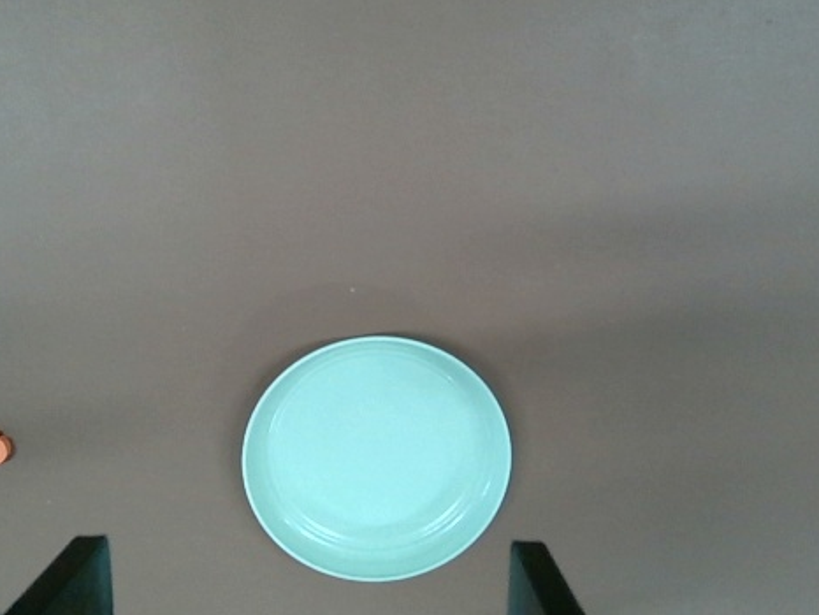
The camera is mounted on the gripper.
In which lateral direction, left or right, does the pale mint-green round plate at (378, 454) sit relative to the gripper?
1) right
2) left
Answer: 1
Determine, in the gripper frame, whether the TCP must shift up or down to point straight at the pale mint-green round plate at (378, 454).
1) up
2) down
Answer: 2
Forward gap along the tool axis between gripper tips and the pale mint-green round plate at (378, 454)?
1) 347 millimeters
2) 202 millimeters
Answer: 1
